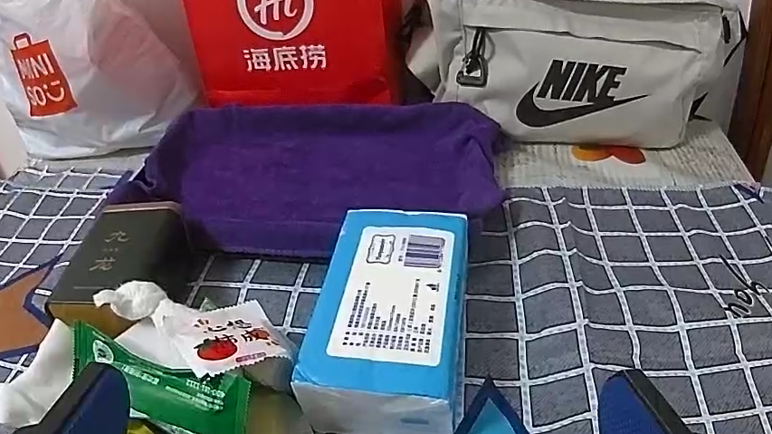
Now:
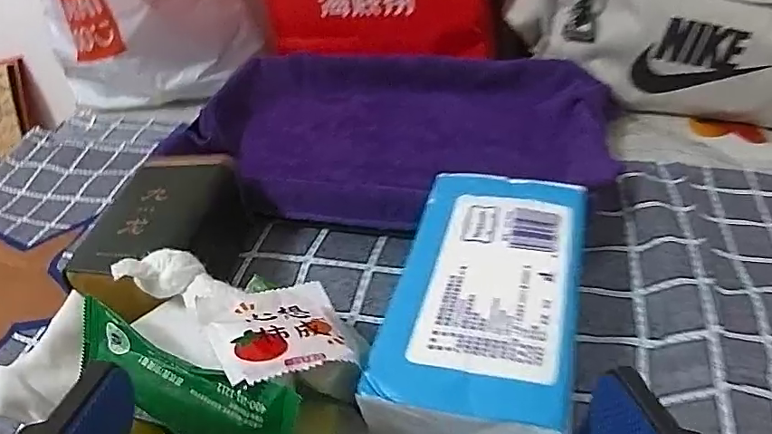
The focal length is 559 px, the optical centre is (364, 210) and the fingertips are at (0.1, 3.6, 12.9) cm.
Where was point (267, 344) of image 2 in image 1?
[221, 348]
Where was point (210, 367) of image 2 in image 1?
[179, 367]
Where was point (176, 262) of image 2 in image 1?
[143, 290]
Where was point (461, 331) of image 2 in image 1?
[366, 331]
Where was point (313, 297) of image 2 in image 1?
[253, 312]
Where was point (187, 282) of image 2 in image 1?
[154, 305]
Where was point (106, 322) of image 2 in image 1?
[93, 339]
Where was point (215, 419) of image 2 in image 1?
[186, 407]
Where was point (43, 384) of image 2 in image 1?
[39, 395]
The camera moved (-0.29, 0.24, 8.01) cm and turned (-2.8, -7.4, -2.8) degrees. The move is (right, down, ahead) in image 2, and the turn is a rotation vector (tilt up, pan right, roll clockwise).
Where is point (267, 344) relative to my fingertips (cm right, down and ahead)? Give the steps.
Match in image 1: (221, 348)
Lens distortion: too large to triangulate
Depth ≈ 22.6 cm
Right of the camera ≈ -4.0 cm
Down from the camera ≈ 5.6 cm
Offset = (right, down, depth) − fingertips = (-4.0, 5.6, 22.6) − (0.1, 3.6, 12.9) = (-4.1, 2.0, 9.7) cm
Would closing now pinch that exact spot? no
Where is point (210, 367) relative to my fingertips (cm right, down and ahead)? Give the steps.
Match in image 1: (179, 367)
Lens distortion: too large to triangulate
Depth ≈ 22.8 cm
Right of the camera ≈ -6.6 cm
Down from the camera ≈ 6.8 cm
Offset = (right, down, depth) − fingertips = (-6.6, 6.8, 22.8) − (0.1, 3.6, 12.9) = (-6.7, 3.2, 9.9) cm
Would closing now pinch that exact spot? no
